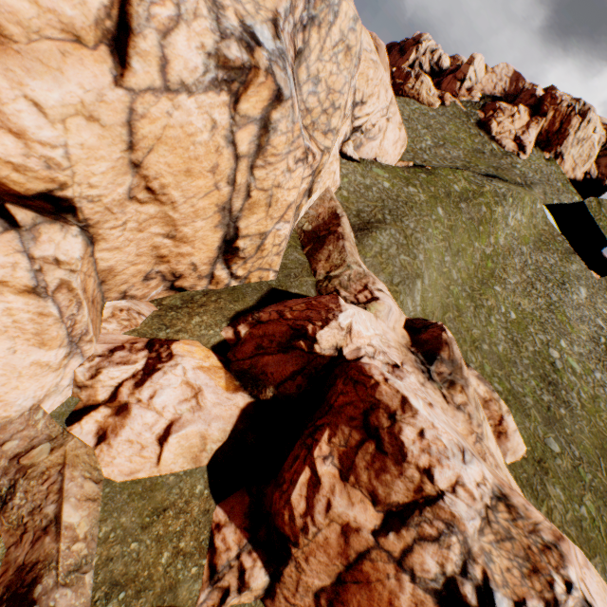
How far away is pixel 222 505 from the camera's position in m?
11.7

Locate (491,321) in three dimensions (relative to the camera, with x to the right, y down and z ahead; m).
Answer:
(20.02, 1.97, 32.28)

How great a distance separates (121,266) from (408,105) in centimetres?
6480

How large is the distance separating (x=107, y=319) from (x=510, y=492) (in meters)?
18.7

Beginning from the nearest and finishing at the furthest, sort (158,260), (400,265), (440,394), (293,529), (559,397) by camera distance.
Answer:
1. (293,529)
2. (158,260)
3. (440,394)
4. (400,265)
5. (559,397)

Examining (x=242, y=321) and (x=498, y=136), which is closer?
(x=242, y=321)

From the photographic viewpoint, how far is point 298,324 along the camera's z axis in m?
15.9

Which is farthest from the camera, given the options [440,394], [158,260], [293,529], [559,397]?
[559,397]

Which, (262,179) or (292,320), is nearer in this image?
(262,179)

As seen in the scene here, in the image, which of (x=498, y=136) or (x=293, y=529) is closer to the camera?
(x=293, y=529)

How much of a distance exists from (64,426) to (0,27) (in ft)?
38.5

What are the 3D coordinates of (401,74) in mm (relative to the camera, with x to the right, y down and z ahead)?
(21893, -51083, 67688)

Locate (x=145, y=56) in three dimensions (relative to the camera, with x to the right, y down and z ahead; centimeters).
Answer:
(-438, -685, 841)

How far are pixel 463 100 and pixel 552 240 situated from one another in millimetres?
39986

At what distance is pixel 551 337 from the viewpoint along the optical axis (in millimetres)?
35281

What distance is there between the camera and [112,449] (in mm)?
10906

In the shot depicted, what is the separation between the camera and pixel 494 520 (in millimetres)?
11125

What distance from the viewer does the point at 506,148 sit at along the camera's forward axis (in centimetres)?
6241

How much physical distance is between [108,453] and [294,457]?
6745 millimetres

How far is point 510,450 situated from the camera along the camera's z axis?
21.1 metres

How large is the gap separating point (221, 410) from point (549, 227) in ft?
201

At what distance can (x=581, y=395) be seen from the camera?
30.9 m

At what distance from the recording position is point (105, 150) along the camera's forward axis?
351 inches
